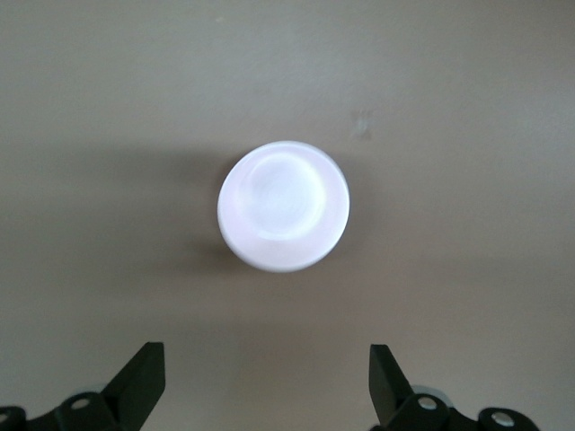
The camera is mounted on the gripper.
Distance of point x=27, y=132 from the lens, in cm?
31.1 centimetres
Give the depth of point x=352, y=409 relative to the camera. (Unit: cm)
45.2 centimetres
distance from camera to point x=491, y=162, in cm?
37.2 centimetres
